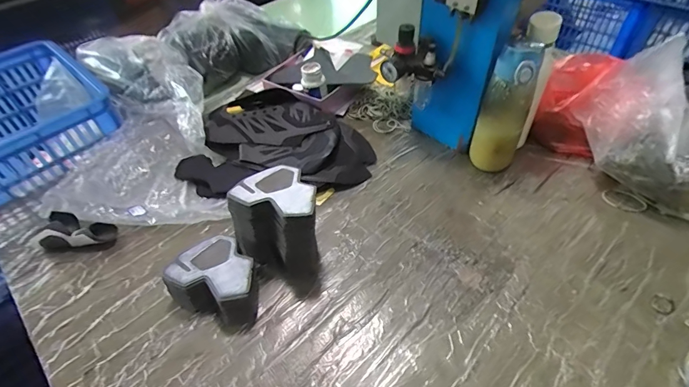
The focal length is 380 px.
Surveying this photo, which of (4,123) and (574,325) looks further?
(4,123)

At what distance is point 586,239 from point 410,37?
1.444ft

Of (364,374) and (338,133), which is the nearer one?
(364,374)

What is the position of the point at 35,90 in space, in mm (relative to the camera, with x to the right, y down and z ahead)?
(-712, -239, 884)

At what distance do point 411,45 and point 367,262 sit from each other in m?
0.380

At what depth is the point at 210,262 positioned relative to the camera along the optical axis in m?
0.540

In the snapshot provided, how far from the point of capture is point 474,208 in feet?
2.206

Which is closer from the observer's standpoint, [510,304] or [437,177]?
[510,304]

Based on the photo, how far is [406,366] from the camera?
0.497 metres

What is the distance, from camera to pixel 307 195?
525mm

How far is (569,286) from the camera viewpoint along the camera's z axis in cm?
56.2

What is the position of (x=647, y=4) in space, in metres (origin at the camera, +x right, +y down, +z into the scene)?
(1.340, -0.839, 1.695)

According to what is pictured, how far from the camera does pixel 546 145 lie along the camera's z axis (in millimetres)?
750

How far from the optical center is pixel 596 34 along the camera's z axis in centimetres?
198.3

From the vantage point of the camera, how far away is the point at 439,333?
1.721 feet

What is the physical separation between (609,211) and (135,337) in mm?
765

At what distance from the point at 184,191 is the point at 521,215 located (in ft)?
1.972

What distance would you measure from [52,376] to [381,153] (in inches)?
24.23

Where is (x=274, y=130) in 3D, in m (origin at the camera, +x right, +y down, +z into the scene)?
(-0.135, -0.123, 0.745)

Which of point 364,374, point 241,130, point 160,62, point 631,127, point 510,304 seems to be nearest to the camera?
point 364,374

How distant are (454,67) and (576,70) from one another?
0.276 m

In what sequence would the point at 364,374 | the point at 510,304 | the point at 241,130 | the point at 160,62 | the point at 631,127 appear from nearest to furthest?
the point at 364,374 → the point at 510,304 → the point at 631,127 → the point at 241,130 → the point at 160,62

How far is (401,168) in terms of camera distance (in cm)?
75.1
